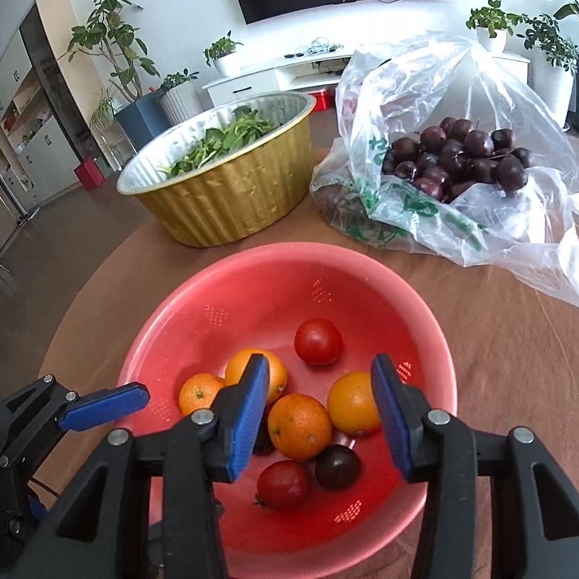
The gripper's maximum opening is 15 mm. Is the red tomato at (319, 344) narrow enough to go between the fingers?
[a] No [b] Yes
=> [a]
Where the red colander bowl at (255, 296) currently is, that's where the red tomato at (319, 344) should go; what's the move in the camera's left/right, up/down and forward/back directions?
[a] 45 mm to the right, 28 mm down, 28 mm forward [b] 45 mm to the left, 28 mm down, 28 mm forward [c] 45 mm to the left, 28 mm up, 28 mm forward [d] 45 mm to the right, 28 mm up, 28 mm forward
=> [c]
